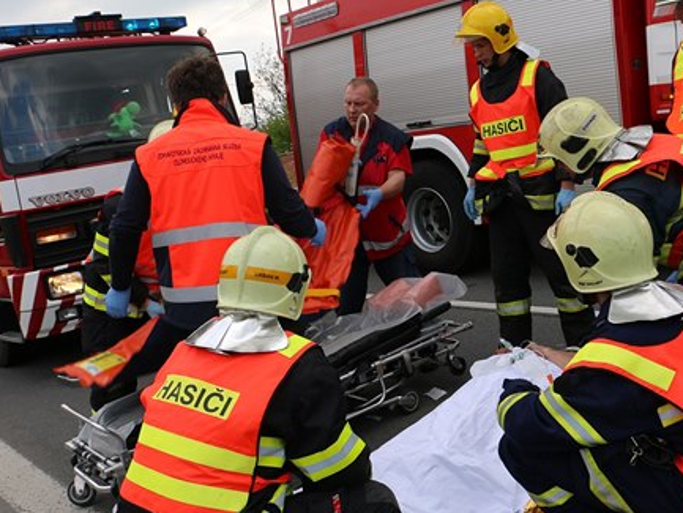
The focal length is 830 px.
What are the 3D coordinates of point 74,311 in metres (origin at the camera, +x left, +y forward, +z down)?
(1.84, 5.82, 0.38)

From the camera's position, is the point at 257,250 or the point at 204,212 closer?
the point at 257,250

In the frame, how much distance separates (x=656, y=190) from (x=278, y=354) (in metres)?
1.45

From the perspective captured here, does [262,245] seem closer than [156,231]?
Yes

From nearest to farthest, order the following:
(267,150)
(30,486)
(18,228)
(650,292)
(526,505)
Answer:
(650,292), (526,505), (267,150), (30,486), (18,228)

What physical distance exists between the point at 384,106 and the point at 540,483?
564 centimetres

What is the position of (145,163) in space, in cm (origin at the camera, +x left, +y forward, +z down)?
(75, 321, -36)

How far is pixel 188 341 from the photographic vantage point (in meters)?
2.23

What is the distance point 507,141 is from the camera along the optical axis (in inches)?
161

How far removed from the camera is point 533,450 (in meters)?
2.19

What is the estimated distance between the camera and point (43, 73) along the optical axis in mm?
5874

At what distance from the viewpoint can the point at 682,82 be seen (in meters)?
3.70

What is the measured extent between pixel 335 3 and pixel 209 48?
1.73 m

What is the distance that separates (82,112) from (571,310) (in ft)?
12.2

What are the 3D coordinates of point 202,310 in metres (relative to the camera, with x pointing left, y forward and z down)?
(0.54, 3.24, 0.21)

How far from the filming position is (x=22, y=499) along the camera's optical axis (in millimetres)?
3995

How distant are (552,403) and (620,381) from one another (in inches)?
7.5

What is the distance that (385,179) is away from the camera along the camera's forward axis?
4.68 m

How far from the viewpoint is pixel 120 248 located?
11.2 ft

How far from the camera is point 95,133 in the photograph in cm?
593

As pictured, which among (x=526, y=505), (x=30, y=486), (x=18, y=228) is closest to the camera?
(x=526, y=505)

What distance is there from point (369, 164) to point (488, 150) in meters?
0.72

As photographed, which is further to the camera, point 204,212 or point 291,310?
point 204,212
